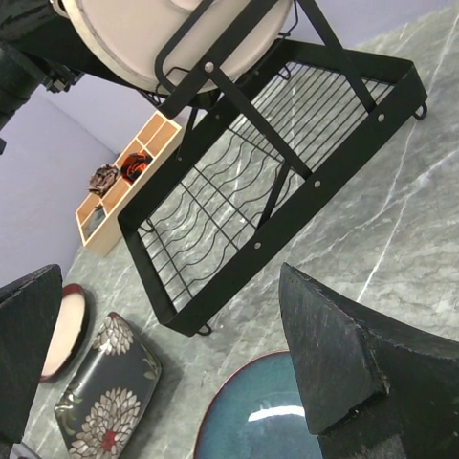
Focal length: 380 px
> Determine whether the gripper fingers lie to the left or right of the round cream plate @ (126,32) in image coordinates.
right
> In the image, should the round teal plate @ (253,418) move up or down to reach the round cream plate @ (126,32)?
up
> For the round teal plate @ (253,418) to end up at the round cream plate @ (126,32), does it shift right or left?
left
